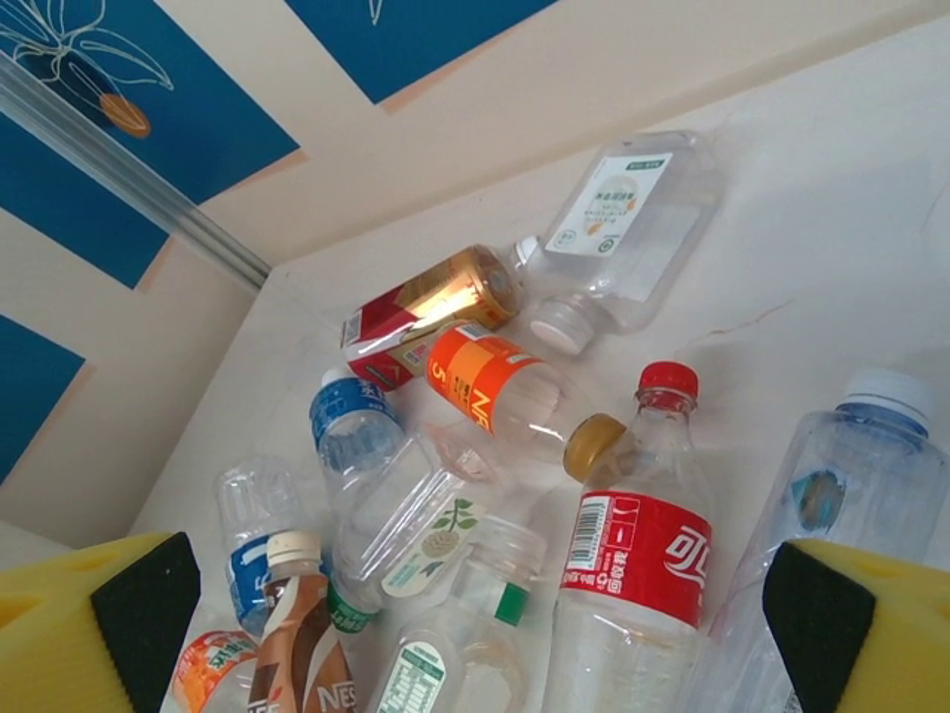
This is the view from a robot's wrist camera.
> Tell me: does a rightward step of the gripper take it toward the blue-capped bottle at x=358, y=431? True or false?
false
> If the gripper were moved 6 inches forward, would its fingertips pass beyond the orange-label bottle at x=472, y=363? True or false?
false
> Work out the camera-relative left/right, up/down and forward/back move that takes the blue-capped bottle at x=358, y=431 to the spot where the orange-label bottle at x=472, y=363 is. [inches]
right 3.3 inches, then up 2.0 inches, then back 2.0 inches
